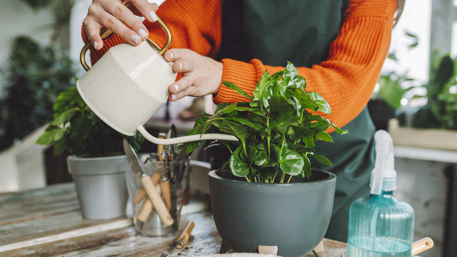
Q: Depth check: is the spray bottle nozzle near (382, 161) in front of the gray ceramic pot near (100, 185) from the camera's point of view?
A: Yes.
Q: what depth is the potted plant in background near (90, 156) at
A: I'd estimate 98.3 centimetres.
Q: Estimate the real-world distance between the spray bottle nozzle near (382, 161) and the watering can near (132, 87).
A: approx 36.3 centimetres
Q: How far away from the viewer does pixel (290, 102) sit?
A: Maybe 61.1 centimetres.
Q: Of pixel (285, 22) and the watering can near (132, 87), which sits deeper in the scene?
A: Pixel (285, 22), by depth.
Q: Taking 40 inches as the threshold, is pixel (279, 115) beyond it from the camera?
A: No.
